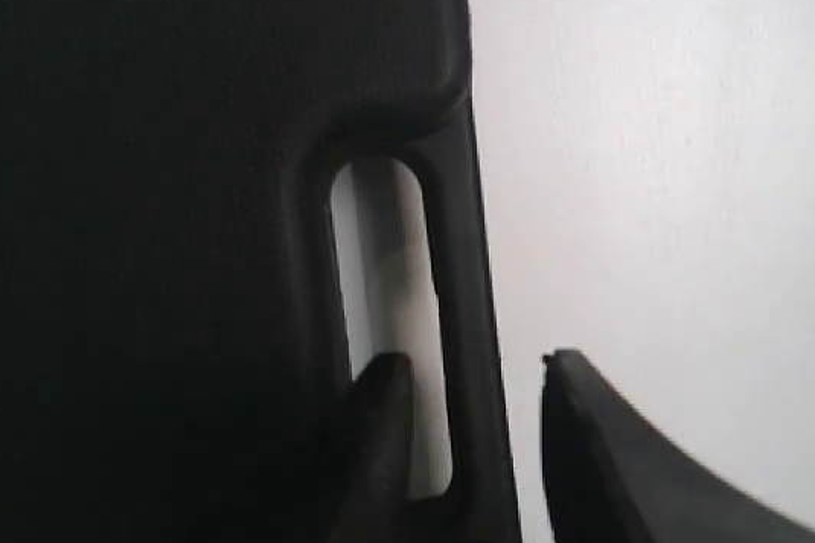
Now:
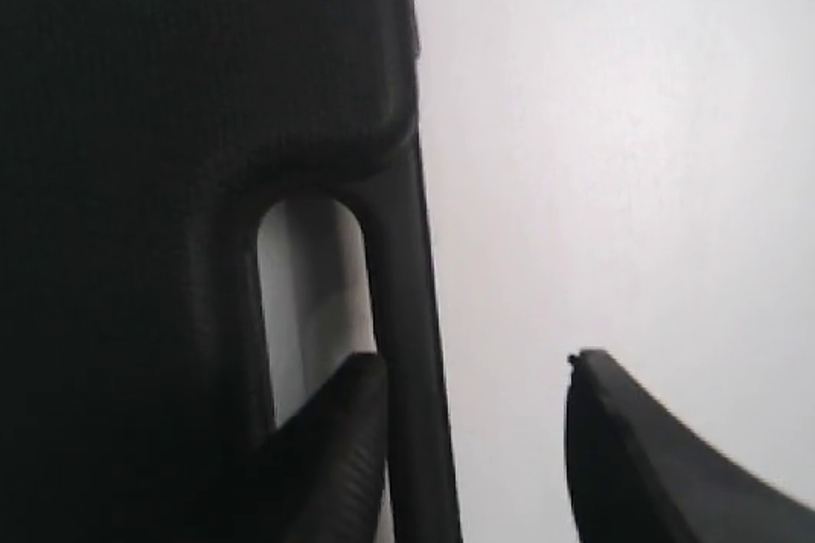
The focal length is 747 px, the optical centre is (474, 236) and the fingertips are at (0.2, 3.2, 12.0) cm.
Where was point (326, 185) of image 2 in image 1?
[390, 145]
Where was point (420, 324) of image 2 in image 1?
[473, 262]
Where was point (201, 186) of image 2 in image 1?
[284, 153]
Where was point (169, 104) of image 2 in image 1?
[259, 75]
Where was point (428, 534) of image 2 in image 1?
[480, 454]
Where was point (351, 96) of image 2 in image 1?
[413, 63]
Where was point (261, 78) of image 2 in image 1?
[335, 49]
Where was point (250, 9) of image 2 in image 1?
out of view
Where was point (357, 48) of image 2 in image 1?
[419, 19]
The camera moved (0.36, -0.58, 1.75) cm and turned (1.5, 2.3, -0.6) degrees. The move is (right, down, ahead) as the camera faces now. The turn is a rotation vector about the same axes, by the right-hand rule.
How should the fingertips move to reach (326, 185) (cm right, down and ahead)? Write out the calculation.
In image 1: (390, 145)
Lens distortion: small
Corrected for the turn = (390, 145) rotated by (-1.5, -2.3, 0.6) degrees = (361, 163)
Shift in x = 361 - 326 = 35 px
Pixels from centre = 361 - 474 = -113 px
Depth = (focal length * move right - pixels from centre * move ahead) / shift = (747 * 0.36 - (-113) * 1.75) / 35 = (268.92 - (-197.75)) / 35 = 466.67 / 35 = 13.3 cm
Right of the camera = (x - centre x) * depth / focal length = (326 - 474) * 13.3 / 747 = -2.6 cm
Down from the camera = (y - centre y) * depth / focal length = (185 - 236) * 13.3 / 747 = -0.9 cm
Offset = (right, down, depth) - fingertips = (-2.6, -0.9, 13.3) - (0.2, 3.2, 12.0) = (-2.8, -4.1, 1.3) cm
Would the fingertips close on that exact spot? no
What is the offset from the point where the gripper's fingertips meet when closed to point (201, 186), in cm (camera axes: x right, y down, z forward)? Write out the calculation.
In image 1: (284, 153)
Lens distortion: small
Corrected for the turn = (284, 153) rotated by (-1.5, -2.3, 0.6) degrees = (253, 170)
Shift in x = 253 - 201 = 52 px
Pixels from centre = 253 - 474 = -221 px
Depth = (focal length * move right - pixels from centre * move ahead) / shift = (747 * 0.36 - (-221) * 1.75) / 52 = (268.92 - (-386.75)) / 52 = 655.67 / 52 = 12.6 cm
Right of the camera = (x - centre x) * depth / focal length = (201 - 474) * 12.6 / 747 = -4.6 cm
Down from the camera = (y - centre y) * depth / focal length = (186 - 236) * 12.6 / 747 = -0.8 cm
Offset = (right, down, depth) - fingertips = (-4.6, -0.8, 12.6) - (0.2, 3.2, 12.0) = (-4.8, -4.0, 0.6) cm
Would the fingertips close on that exact spot? no
